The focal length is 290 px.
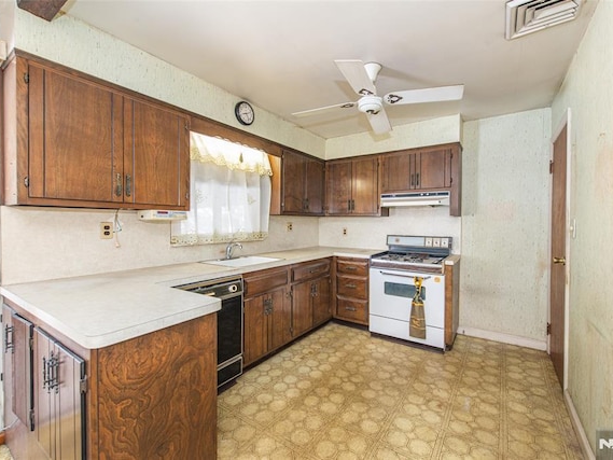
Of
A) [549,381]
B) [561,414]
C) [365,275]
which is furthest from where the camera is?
[365,275]

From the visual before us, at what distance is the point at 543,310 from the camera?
119 inches

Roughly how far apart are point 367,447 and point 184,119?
8.74 ft

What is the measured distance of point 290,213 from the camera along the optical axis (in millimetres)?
3607

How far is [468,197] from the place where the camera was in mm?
3419

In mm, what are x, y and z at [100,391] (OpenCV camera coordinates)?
(-736, 580, 1086)

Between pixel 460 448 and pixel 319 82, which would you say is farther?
pixel 319 82

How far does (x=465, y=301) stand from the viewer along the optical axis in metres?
3.45

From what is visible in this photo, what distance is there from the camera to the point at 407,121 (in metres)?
3.50

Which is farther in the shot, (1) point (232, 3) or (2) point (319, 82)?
(2) point (319, 82)

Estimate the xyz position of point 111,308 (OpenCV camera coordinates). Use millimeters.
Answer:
(-872, 353, 1356)

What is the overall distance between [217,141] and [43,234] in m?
1.47

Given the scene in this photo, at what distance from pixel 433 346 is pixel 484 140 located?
2.41 metres

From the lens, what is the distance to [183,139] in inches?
94.4

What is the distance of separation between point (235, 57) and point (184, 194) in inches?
44.6

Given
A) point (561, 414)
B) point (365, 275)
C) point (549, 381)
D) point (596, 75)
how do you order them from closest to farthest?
point (596, 75), point (561, 414), point (549, 381), point (365, 275)

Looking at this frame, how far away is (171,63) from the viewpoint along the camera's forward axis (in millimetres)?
2381

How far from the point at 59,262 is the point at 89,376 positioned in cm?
132

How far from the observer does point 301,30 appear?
6.31 feet

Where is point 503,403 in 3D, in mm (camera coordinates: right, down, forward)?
(1470, 1289, 2101)

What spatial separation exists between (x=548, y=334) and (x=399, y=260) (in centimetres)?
166

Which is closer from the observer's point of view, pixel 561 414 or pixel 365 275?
pixel 561 414

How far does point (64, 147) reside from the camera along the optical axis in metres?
1.78
